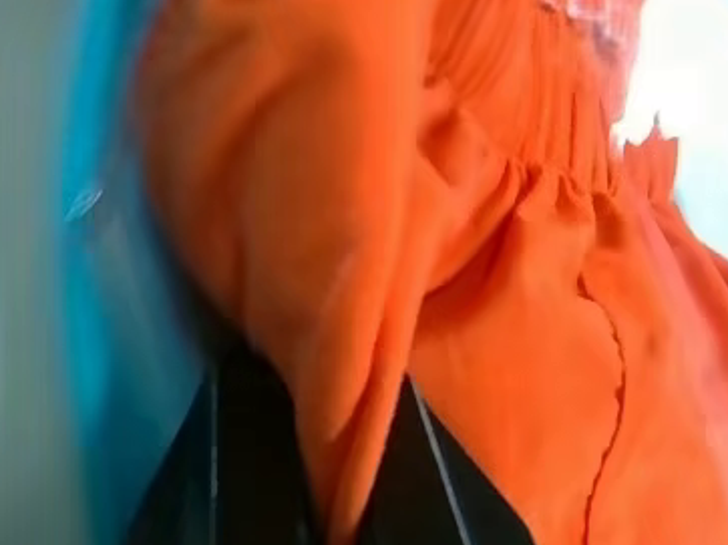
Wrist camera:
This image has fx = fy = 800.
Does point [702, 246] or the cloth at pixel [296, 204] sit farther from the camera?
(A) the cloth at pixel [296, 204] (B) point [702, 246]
(B)
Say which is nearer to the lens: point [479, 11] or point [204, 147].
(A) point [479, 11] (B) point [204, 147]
(B)
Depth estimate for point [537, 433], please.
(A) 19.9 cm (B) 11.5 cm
(B)
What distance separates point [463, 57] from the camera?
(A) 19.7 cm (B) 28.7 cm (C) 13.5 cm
(C)
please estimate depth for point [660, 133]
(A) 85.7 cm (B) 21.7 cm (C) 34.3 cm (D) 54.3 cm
(B)
